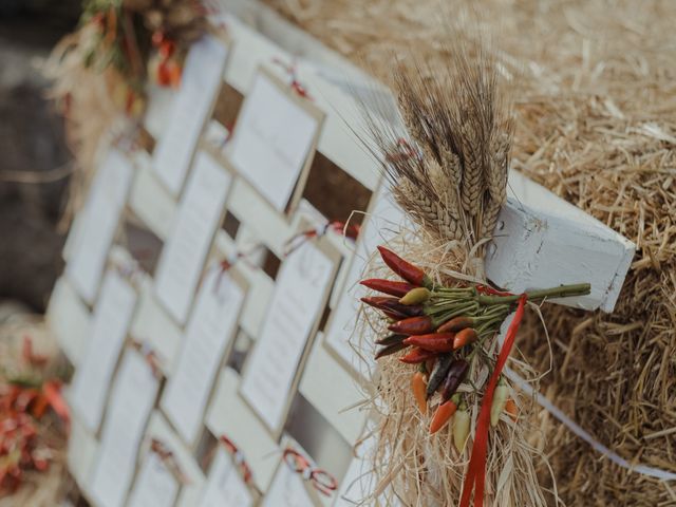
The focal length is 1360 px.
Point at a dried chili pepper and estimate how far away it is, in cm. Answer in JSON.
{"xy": [392, 305], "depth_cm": 122.9}
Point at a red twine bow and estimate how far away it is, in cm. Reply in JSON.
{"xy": [311, 472], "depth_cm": 146.1}
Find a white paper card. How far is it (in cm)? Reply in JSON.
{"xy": [352, 288], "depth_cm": 139.2}
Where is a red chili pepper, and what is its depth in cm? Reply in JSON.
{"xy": [388, 286], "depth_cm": 123.1}
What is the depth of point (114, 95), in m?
2.013
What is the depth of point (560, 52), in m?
1.784
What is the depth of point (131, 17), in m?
1.917
